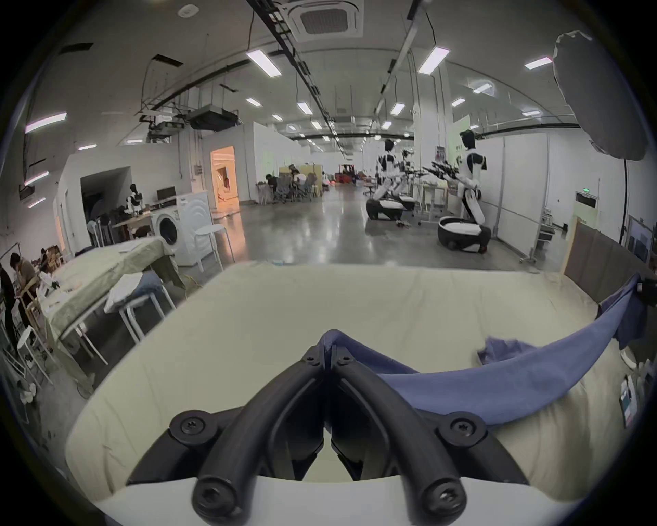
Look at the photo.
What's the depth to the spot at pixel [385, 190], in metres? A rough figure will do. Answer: about 3.49 metres
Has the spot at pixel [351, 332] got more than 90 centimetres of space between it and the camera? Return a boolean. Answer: false
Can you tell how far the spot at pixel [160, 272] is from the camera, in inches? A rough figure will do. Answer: about 47 inches
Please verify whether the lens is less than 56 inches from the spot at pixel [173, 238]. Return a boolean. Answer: false
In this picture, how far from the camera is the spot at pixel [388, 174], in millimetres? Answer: about 3237 millimetres
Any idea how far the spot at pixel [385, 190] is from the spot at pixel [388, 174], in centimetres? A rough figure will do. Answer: about 34 centimetres
